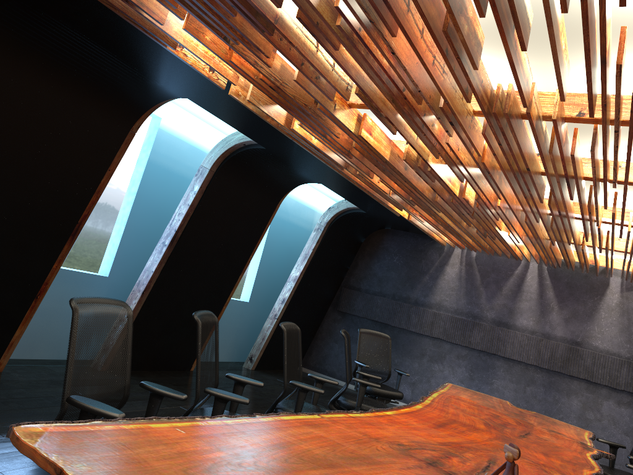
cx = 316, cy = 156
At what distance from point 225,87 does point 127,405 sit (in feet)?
11.1

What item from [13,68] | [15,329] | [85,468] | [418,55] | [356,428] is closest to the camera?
[85,468]

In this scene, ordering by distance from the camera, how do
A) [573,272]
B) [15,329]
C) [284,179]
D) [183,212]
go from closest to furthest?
1. [15,329]
2. [183,212]
3. [284,179]
4. [573,272]

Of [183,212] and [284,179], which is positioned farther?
[284,179]

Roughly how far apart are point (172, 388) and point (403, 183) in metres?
3.76

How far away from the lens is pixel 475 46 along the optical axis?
9.34 ft

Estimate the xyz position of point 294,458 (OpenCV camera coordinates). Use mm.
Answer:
(-100, 1382, 2479)

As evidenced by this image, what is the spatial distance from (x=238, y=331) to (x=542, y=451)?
6.32 m

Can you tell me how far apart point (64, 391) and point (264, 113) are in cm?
287

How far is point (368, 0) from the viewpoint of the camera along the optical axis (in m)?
2.55

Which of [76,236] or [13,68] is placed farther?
[76,236]

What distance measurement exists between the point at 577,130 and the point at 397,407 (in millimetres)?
2632

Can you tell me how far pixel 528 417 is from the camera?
239 inches

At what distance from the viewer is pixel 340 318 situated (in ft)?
34.7

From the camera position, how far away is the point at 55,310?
21.2ft

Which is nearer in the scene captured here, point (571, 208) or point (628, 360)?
point (571, 208)

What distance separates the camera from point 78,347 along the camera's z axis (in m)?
2.72

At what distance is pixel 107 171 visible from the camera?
5.60 meters

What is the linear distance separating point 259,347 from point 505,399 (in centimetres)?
415

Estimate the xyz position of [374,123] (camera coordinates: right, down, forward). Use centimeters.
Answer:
(52, -29, 486)

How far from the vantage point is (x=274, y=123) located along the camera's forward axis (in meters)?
5.09

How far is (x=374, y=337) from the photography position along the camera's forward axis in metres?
7.61

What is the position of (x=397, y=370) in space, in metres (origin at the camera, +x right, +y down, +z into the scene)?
(1.10, 2.93, 7.40)
